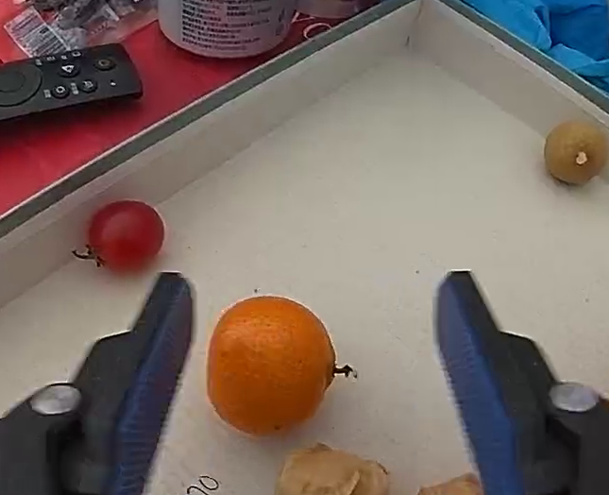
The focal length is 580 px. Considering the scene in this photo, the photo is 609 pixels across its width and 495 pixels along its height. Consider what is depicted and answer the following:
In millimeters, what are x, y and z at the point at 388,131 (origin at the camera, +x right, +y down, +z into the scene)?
(34, -46, 228)

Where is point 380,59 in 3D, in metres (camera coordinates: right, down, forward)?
(0.034, -0.084, 0.250)

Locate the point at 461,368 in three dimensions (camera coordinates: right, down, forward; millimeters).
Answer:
(27, 22, 99)

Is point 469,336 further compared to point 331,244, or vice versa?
point 331,244

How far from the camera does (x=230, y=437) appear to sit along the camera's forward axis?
6.03 inches

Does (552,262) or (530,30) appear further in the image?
(530,30)

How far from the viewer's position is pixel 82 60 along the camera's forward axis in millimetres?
217

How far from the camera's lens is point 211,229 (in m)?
0.191

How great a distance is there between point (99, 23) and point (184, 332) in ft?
0.610

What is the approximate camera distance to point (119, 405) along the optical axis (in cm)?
8.3

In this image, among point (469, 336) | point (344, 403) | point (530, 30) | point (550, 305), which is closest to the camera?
point (469, 336)

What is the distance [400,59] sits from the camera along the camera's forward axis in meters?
0.257

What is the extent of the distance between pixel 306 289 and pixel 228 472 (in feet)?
0.208

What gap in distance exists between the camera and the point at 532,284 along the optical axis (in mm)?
196

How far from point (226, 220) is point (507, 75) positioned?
139mm

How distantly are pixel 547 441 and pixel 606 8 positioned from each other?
0.783 ft

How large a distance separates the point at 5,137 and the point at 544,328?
21.1 cm

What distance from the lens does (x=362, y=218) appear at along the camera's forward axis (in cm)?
20.3

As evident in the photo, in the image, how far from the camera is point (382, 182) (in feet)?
0.697

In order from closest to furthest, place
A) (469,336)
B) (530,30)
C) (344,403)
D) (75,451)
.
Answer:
(75,451), (469,336), (344,403), (530,30)

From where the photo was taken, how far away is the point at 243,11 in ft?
0.731

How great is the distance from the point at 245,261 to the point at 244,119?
0.052 m

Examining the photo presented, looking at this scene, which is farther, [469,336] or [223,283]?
[223,283]
